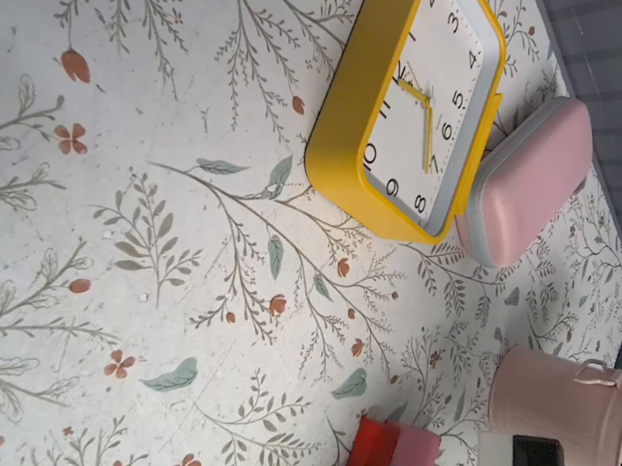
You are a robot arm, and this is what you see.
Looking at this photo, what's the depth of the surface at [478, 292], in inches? In this image, the depth of the surface at [478, 292] is roughly 15.8 inches.
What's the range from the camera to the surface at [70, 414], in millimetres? In this image, the depth of the surface at [70, 414] is roughly 193 millimetres.
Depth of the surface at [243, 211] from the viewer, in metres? The surface at [243, 211] appears at a camera distance of 0.238 metres.
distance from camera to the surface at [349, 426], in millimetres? The z-distance from the camera to the surface at [349, 426] is 308 millimetres.
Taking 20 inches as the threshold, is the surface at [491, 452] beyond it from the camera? no
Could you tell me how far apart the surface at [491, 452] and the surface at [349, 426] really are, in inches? The direct distance between the surface at [491, 452] and the surface at [349, 426] works out to 3.8 inches.
